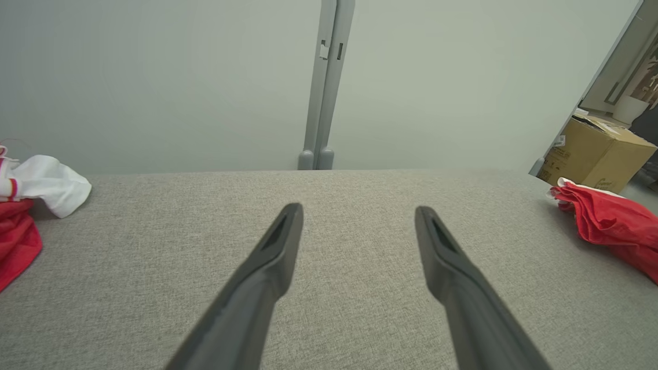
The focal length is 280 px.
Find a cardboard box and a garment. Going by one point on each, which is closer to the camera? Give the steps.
Cardboard box: pixel (598, 154), depth ≈ 107.6 cm
Garment: pixel (619, 226), depth ≈ 39.0 cm
Comparison: 39.0 < 107.6
Closer: garment
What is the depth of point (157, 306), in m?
0.20
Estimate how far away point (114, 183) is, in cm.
30.6
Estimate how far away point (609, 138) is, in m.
1.04
